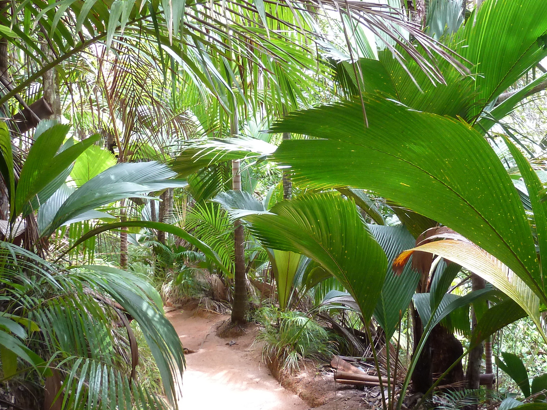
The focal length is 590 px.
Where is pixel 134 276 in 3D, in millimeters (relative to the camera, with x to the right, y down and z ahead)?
(-520, 269, 2258)

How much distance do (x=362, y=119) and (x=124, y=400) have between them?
0.98m

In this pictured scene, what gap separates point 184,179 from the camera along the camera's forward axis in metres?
2.93

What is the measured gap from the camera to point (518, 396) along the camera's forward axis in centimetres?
301

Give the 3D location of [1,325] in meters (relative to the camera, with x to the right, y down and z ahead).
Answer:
(-0.72, 0.32, 1.62)

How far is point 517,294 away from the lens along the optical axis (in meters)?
1.57

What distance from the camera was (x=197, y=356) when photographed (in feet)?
18.0

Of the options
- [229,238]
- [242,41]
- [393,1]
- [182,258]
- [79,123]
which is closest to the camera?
[242,41]

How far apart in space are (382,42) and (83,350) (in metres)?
1.31

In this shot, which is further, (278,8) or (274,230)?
(274,230)

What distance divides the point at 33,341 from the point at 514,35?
2.28 meters

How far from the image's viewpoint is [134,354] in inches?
64.1

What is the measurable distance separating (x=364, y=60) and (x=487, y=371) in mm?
2489

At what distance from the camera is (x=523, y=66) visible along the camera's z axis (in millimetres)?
2559

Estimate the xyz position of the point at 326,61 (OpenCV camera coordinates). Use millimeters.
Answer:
(163, -438, 1802)

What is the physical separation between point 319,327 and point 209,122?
2.05 metres

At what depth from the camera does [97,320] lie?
73.0 inches

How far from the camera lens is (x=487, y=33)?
2485mm

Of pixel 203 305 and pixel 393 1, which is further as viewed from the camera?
pixel 203 305

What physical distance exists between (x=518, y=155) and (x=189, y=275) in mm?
6148

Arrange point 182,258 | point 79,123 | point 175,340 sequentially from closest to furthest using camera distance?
point 175,340, point 79,123, point 182,258

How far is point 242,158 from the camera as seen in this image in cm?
306

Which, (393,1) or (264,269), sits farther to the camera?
(264,269)
